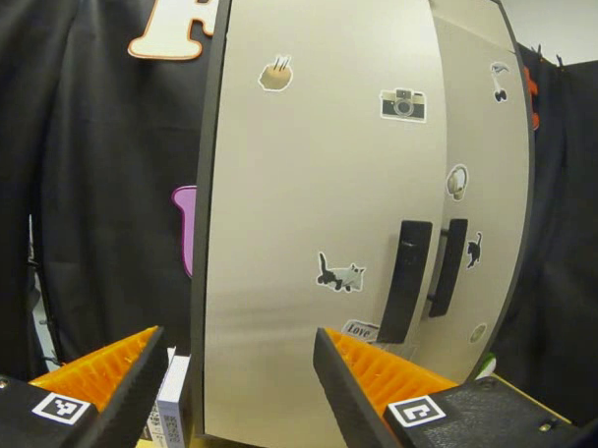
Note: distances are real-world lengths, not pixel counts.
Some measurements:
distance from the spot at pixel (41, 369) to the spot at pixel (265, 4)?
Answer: 40.5in
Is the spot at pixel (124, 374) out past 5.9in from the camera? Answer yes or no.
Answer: no
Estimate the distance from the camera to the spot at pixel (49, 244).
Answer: 21.6in
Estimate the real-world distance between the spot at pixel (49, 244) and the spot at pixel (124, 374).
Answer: 26.5in
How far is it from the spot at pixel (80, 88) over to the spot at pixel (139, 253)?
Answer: 18.9in
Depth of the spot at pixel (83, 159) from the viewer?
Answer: 22.7in
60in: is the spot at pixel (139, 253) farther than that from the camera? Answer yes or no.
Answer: no
